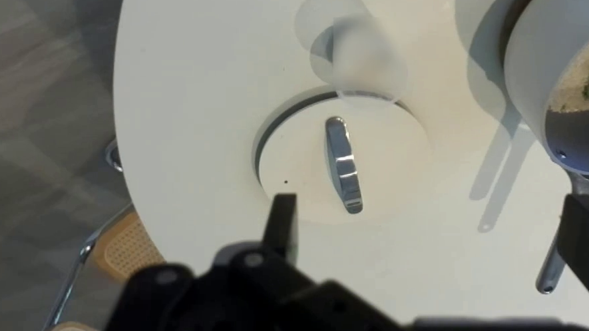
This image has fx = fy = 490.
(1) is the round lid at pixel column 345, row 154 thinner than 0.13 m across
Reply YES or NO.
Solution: NO
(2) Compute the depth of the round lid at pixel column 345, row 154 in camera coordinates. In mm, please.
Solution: roughly 538 mm
